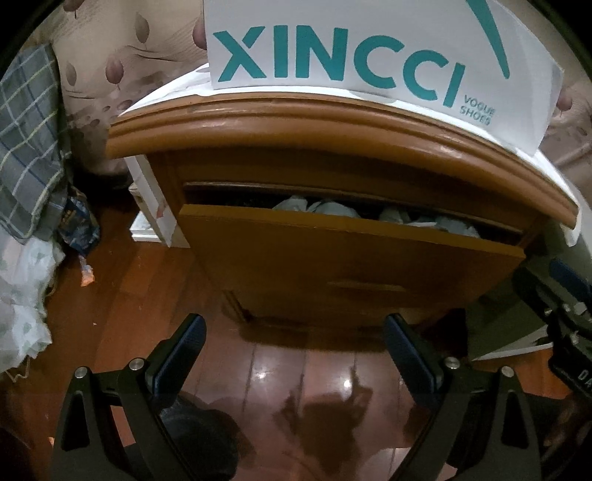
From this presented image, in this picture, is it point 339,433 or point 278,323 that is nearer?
point 339,433

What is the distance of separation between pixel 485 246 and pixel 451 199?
74mm

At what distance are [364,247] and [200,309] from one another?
468 millimetres

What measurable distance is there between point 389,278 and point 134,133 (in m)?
0.285

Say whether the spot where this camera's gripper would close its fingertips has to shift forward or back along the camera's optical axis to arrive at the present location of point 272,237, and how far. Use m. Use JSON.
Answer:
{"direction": "forward", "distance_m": 0.079}

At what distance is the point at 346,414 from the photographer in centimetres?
39.4

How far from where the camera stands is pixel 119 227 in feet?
2.248

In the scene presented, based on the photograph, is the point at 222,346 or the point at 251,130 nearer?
the point at 251,130

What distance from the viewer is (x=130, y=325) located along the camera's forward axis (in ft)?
1.589

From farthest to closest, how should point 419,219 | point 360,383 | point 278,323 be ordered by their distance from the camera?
point 278,323, point 360,383, point 419,219

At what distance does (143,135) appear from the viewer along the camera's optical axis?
0.379ft

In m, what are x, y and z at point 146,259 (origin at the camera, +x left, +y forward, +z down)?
(0.470, 0.609, 0.023)

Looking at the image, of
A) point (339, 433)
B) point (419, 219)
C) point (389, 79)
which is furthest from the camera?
point (339, 433)

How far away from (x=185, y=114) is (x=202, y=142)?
0.077ft

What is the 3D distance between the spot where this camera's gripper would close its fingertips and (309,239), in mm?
88

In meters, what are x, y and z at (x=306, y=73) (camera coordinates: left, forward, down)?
(-0.007, 0.111, -0.112)

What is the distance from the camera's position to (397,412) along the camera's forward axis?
1.269 ft

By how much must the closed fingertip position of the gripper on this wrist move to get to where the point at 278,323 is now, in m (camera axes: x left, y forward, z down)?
(0.039, 0.386, 0.134)

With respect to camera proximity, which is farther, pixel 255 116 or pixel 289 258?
pixel 289 258

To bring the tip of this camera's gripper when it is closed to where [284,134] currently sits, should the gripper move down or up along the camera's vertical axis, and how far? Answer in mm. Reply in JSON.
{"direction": "up", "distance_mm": 99}

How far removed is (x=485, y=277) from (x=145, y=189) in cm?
42.9

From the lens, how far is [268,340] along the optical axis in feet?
1.619

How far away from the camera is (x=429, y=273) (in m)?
0.228

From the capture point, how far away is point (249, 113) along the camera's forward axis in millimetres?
110

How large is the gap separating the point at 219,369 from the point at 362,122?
0.523 metres

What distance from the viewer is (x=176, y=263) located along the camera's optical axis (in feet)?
1.978

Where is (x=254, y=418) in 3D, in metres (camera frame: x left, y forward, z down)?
(0.088, 0.388, 0.355)
